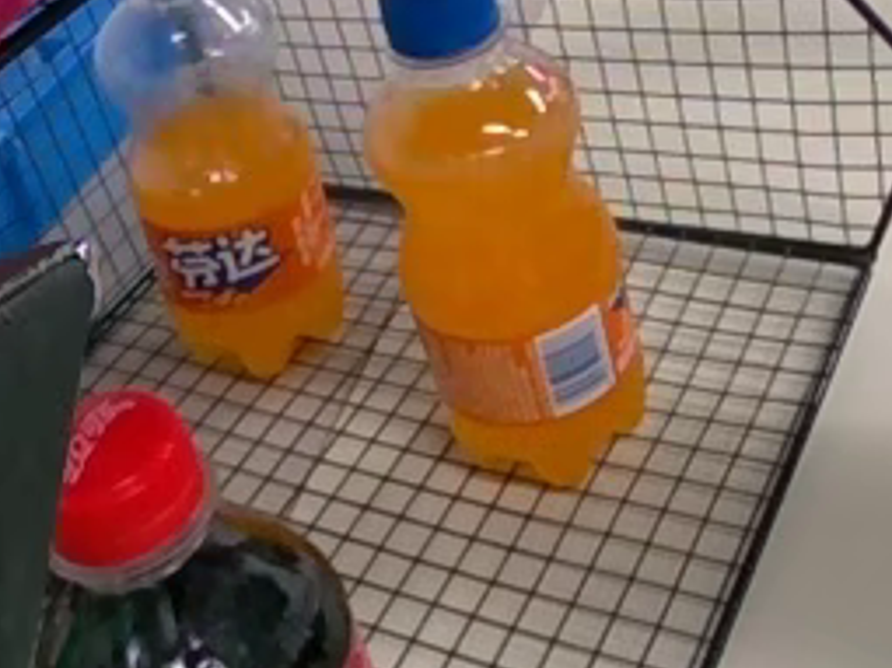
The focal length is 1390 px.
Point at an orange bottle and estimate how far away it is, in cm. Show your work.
Pixel: (512, 285)
Edge pixels: (399, 248), (599, 197)
Apparent size = sqrt((599 - 399)**2 + (248 - 197)**2) = 206 px
True size ~ 5.5 cm
Distance = focal length * true size / apparent size = 1390 * 5.5 / 206 = 37.1 cm
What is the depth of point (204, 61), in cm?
41.1
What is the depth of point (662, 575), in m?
0.359
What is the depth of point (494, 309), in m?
0.353
